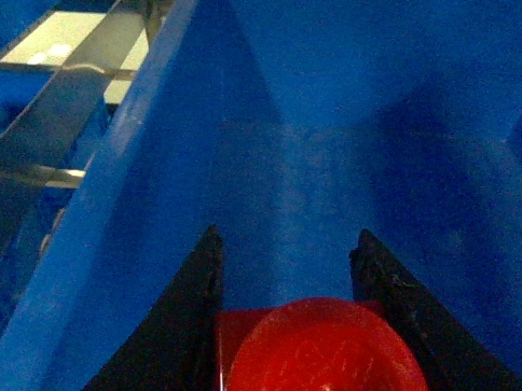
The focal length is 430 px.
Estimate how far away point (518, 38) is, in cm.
39.0
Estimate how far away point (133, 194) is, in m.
0.187
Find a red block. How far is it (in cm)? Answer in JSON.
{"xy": [321, 348], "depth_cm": 6.1}
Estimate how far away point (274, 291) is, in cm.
32.8
